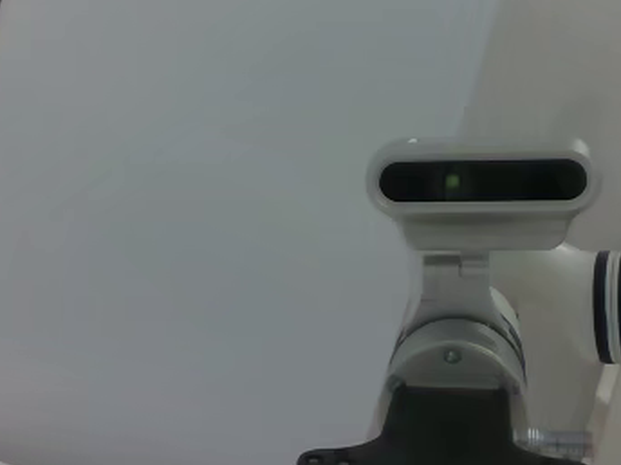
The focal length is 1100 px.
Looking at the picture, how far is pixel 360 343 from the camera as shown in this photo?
850 millimetres

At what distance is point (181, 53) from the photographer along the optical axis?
86.2cm

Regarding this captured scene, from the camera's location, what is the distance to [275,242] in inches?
33.73

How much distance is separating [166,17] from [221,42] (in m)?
0.047

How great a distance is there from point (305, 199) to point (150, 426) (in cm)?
21.4

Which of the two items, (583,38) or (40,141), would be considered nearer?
(40,141)

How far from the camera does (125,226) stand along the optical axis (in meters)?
0.864

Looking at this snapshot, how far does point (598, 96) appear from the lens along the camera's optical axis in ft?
5.898

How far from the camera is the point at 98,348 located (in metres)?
0.864

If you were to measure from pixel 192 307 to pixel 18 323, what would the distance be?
5.39 inches

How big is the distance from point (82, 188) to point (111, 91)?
0.263 feet

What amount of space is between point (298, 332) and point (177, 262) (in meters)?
0.110

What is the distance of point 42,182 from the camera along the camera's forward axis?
86.6 cm

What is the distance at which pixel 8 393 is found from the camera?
0.868 metres

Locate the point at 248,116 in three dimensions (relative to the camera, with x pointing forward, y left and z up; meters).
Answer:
(0.859, 0.049, 0.092)

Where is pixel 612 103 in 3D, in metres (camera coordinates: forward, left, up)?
(1.794, -0.493, 0.211)

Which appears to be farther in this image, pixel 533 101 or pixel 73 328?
pixel 533 101

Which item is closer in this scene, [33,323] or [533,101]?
[33,323]

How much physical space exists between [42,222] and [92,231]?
1.60 inches

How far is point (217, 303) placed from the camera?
859 mm

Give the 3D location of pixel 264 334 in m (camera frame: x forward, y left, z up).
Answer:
(0.855, 0.036, -0.079)
